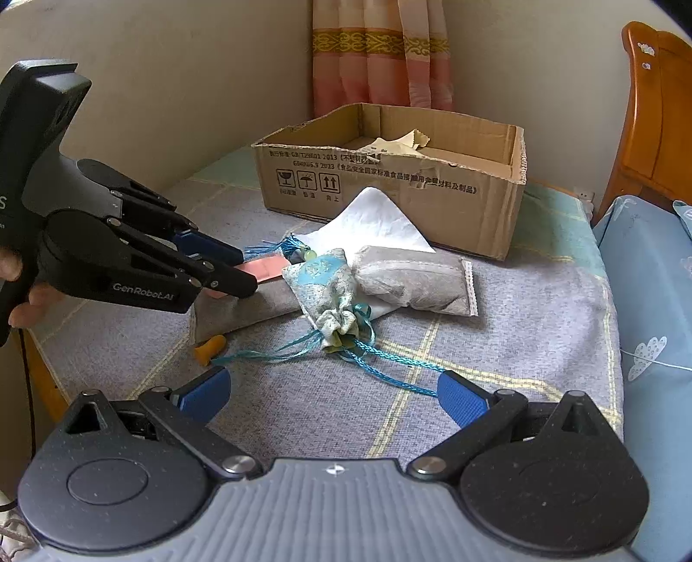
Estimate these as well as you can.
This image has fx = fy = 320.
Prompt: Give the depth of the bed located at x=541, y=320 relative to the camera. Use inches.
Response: 7.9 inches.

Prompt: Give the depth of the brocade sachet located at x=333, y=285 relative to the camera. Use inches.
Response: 7.9 inches.

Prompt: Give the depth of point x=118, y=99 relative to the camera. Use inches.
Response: 11.5 inches.

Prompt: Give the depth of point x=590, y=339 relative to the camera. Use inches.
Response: 7.1 inches.

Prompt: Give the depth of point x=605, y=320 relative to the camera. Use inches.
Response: 7.6 inches.

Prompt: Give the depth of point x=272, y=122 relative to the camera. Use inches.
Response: 24.0 inches.

